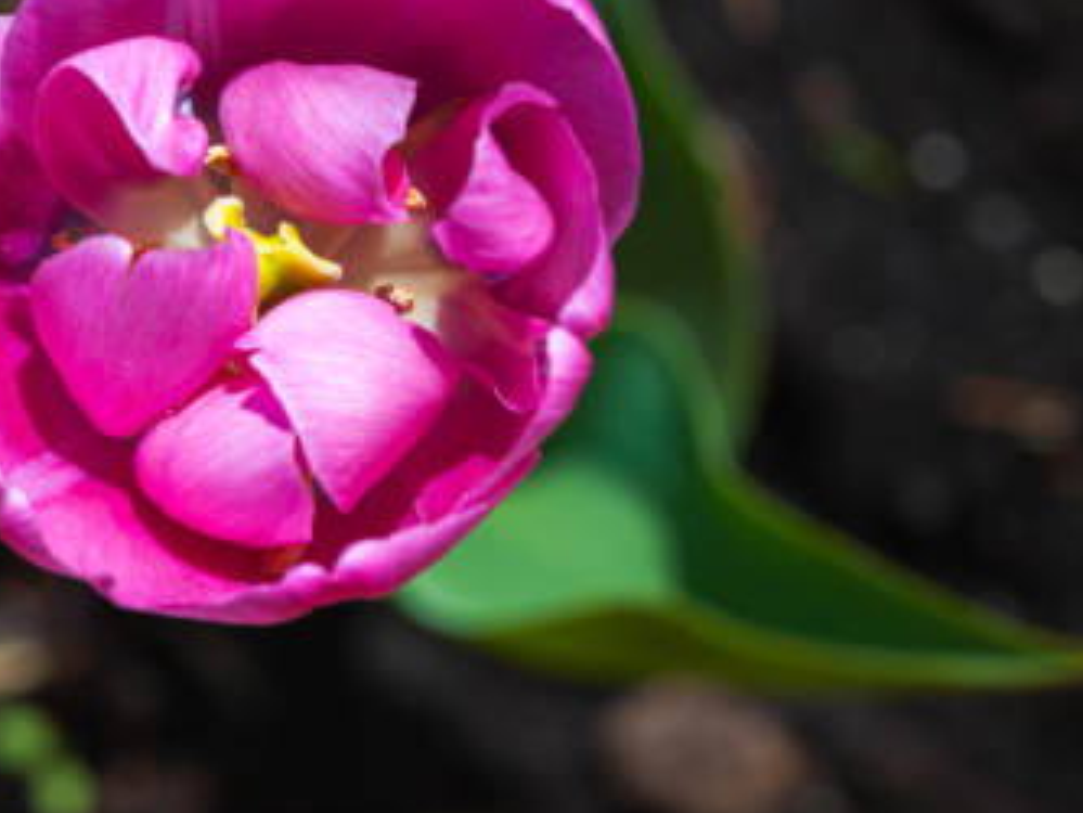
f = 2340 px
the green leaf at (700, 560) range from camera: 23.1cm
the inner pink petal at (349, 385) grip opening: 1.6cm
